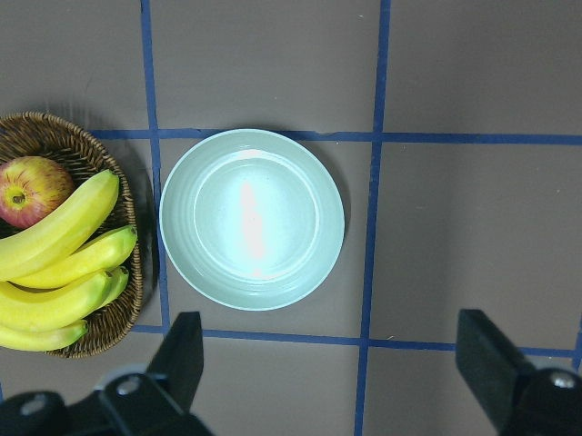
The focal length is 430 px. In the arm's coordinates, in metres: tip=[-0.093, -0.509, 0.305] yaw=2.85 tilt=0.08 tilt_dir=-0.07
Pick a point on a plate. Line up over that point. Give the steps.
Plate: at (251, 211)
Going straight down, the gripper lands at: (336, 192)
Gap right in the picture: about -0.092 m
Gap up in the picture: about -0.023 m
Picture right, in the arm's axes = (cos(yaw), sin(yaw)) = (cos(2.85), sin(2.85)) = (-0.958, 0.287)
Picture up, in the arm's axes = (-sin(yaw), cos(yaw)) = (-0.287, -0.958)
Move = gap right * picture right + gap up * picture up = -0.092 * (-0.958, 0.287) + (-0.023) * (-0.287, -0.958) = (0.095, -0.004) m
New position = tip + move = (-0.093, -0.509) + (0.095, -0.004) = (0.002, -0.513) m
Distance to move = sqrt(0.095^2 + (-0.004)^2) = 0.095 m
Lined up already (within 0.02 m)? 0.095 >= 0.02, so no
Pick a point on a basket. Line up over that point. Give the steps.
Basket: at (29, 133)
Going straight down, the gripper lands at: (336, 192)
Gap right in the picture: about -0.324 m
Gap up in the picture: about 0.066 m
Picture right, in the arm's axes = (cos(yaw), sin(yaw)) = (cos(2.85), sin(2.85)) = (-0.958, 0.287)
Picture up, in the arm's axes = (-sin(yaw), cos(yaw)) = (-0.287, -0.958)
Move = gap right * picture right + gap up * picture up = -0.324 * (-0.958, 0.287) + 0.066 * (-0.287, -0.958) = (0.291, -0.156) m
New position = tip + move = (-0.093, -0.509) + (0.291, -0.156) = (0.198, -0.665) m
Distance to move = sqrt(0.291^2 + (-0.156)^2) = 0.330 m
Lined up already (within 0.02 m)? 0.330 >= 0.02, so no
